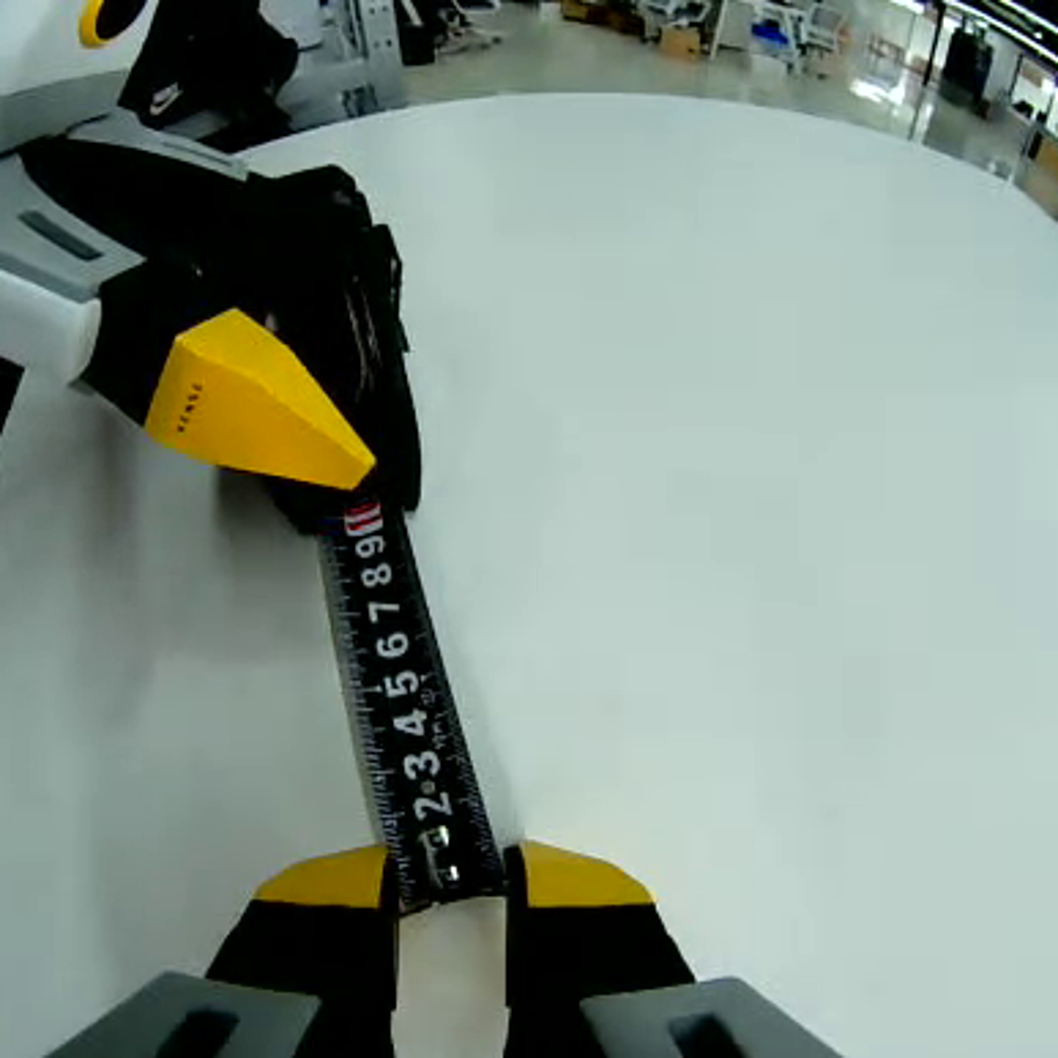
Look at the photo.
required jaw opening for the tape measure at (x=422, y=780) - 2.2 centimetres
